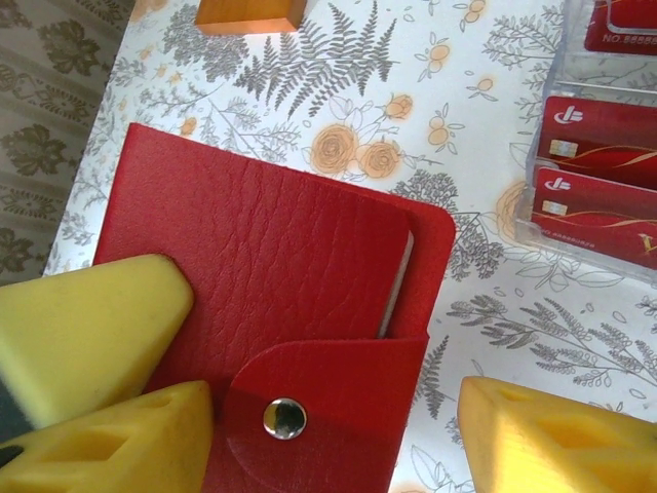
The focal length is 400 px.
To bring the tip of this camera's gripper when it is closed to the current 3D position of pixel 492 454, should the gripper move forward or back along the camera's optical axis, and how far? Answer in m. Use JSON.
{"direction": "back", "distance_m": 0.017}

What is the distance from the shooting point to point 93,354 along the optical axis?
0.257ft

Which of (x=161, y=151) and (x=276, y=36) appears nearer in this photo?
(x=161, y=151)

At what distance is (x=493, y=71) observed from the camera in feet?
0.831

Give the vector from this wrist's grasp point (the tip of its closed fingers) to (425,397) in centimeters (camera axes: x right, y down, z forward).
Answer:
(5.6, 5.7, 14.9)

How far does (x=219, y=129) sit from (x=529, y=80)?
0.857 feet

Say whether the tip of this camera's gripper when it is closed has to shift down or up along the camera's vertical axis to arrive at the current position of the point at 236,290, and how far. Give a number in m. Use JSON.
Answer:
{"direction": "up", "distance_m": 0.025}

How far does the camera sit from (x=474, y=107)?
10.07 inches

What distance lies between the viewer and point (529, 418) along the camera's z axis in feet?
0.228

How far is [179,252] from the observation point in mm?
94

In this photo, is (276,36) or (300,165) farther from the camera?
(276,36)

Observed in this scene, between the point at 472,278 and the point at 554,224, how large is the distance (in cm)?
5.5

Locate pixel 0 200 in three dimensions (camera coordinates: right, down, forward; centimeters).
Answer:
(-42.1, -5.8, 50.4)

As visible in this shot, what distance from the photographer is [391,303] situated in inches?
3.65

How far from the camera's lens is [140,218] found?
9.4cm

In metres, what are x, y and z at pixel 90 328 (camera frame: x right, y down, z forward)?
(-0.048, 0.016, 0.080)

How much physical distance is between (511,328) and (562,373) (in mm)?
33

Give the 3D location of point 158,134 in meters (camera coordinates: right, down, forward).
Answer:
(-0.040, -0.026, 0.093)

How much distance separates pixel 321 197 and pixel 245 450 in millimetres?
61

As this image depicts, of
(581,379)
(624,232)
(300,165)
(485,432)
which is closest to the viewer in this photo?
(485,432)

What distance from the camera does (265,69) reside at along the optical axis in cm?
35.6

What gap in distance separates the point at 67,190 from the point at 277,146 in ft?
1.311

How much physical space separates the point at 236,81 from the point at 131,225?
0.317m

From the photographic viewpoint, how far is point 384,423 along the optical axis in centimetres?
9.1

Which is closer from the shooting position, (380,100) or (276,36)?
(380,100)

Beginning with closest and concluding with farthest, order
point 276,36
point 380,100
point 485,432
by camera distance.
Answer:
point 485,432 < point 380,100 < point 276,36

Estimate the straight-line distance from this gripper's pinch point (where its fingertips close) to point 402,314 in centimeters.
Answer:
2.5
